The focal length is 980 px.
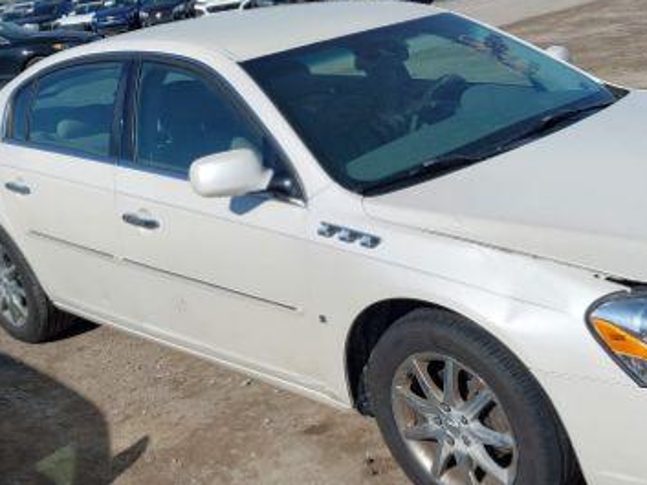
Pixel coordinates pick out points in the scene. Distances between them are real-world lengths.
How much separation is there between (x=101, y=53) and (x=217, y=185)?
1.47m

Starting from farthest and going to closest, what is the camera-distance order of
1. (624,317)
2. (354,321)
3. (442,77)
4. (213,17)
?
1. (213,17)
2. (442,77)
3. (354,321)
4. (624,317)

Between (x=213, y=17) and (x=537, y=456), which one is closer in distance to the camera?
(x=537, y=456)

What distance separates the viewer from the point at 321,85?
378 cm

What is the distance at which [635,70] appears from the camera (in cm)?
1071

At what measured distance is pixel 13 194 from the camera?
15.8ft

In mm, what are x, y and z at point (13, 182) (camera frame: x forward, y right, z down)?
(4798, -1465, -289)

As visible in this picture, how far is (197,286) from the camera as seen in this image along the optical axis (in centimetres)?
383

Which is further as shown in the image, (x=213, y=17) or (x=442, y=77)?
(x=213, y=17)

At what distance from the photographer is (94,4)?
32.2 m

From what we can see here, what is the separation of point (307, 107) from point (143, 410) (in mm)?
1607

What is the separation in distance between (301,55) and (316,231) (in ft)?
3.04

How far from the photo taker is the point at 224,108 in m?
3.76

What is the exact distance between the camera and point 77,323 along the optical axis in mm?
5366

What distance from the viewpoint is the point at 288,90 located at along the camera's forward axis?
3.69 m

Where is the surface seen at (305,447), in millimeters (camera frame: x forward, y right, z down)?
(3808, -68, 790)

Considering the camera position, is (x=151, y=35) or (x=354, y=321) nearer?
(x=354, y=321)

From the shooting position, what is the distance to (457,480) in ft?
10.3

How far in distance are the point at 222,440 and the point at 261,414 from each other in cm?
22

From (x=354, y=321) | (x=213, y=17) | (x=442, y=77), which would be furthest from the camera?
(x=213, y=17)

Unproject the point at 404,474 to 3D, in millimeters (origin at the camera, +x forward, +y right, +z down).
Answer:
(3476, 287, 824)

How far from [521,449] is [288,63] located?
1.79m

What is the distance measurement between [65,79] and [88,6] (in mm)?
28992
